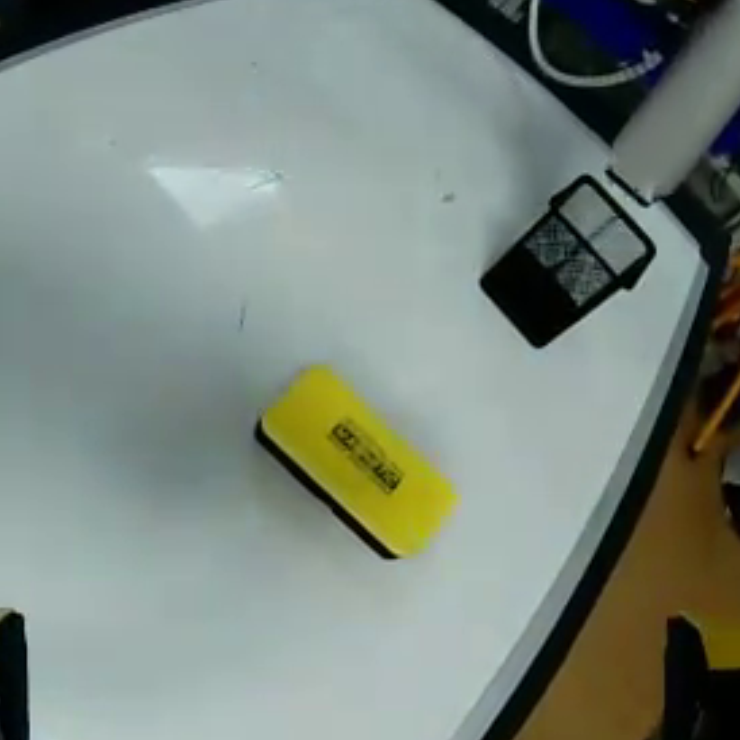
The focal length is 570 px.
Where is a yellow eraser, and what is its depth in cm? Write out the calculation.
Position in the image: (322, 433)
Edges: (284, 395), (432, 537)
Span in pixels = sqrt((432 - 284)**2 + (537 - 395)**2) = 205 px
Physical span ~ 10.9 cm
Distance from the camera = focal length * physical span / span in pixels = 570 * 10.9 / 205 = 30.3 cm
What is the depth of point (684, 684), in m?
0.069
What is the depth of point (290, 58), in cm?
46.5
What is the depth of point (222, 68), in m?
0.428
